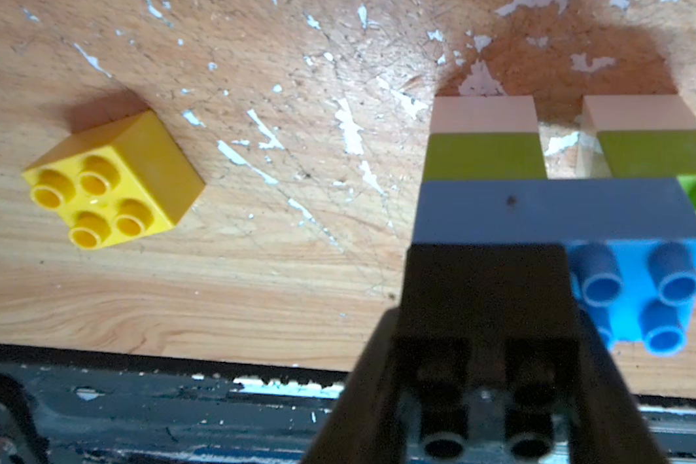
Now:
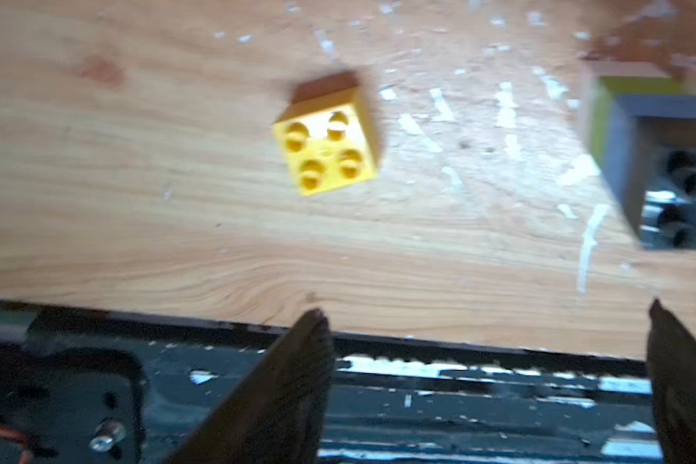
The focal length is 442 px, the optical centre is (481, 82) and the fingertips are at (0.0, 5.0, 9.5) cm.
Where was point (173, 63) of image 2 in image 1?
out of view
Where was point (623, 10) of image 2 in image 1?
out of view
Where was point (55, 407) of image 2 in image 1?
out of view
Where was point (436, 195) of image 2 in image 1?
[286, 229]
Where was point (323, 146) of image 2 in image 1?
[89, 197]
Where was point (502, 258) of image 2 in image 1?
[383, 292]
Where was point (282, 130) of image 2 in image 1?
[34, 179]
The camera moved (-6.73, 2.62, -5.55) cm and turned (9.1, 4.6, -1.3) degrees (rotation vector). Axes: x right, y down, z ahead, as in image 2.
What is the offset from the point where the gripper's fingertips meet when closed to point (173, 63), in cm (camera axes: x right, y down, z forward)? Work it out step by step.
Match in image 1: out of view, so can't triangulate
Depth ~ 17.8 cm
Right of the camera = (x - centre x) * depth / focal length = (173 - 481) * 17.8 / 442 = -12.4 cm
Down from the camera = (y - centre y) * depth / focal length = (63 - 82) * 17.8 / 442 = -0.8 cm
From the fingertips = (right, down, depth) - fingertips = (-12.4, -0.8, 17.8) - (0.0, 5.0, 9.5) = (-12.4, -5.8, 8.3) cm
Between the fingers? no
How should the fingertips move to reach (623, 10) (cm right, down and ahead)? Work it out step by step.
Match in image 1: out of view, so can't triangulate
Depth ~ 18.5 cm
Right of the camera ~ 5.9 cm
Down from the camera ~ -2.8 cm
From the fingertips = (right, down, depth) - fingertips = (5.9, -2.8, 18.5) - (0.0, 5.0, 9.5) = (5.9, -7.8, 9.0) cm
Between the fingers? no
